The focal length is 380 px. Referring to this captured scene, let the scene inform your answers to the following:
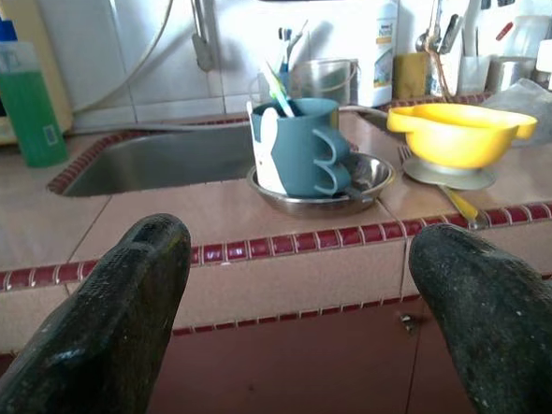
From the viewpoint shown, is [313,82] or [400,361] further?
[313,82]

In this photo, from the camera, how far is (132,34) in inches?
28.37

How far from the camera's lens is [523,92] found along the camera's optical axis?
70.8 centimetres

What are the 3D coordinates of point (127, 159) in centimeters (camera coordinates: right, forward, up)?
(-27.9, 70.4, 9.0)

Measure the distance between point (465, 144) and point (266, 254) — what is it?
8.52 inches

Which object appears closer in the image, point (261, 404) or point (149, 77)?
point (261, 404)

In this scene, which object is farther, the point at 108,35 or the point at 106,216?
the point at 108,35

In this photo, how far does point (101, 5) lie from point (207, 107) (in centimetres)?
26.5

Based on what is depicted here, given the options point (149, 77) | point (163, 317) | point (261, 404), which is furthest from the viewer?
point (149, 77)

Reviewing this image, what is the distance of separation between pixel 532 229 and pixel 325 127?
0.687ft

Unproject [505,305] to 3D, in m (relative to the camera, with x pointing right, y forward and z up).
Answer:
(0.040, 0.066, -0.017)

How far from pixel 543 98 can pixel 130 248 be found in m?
0.810

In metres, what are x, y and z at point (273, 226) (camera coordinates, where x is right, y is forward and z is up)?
(-0.002, 0.341, -0.018)

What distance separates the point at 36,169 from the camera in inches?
21.42

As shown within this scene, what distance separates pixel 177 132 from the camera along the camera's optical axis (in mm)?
731

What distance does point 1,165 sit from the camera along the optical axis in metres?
0.575

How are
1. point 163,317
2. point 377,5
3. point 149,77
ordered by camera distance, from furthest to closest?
point 149,77 → point 377,5 → point 163,317

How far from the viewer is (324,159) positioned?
30.9 cm

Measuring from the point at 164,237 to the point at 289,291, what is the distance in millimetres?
255

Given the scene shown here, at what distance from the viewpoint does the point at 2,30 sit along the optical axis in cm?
49.0

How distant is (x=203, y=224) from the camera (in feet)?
1.157

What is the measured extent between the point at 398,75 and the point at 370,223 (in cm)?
58.7

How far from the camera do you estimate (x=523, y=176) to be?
0.401m
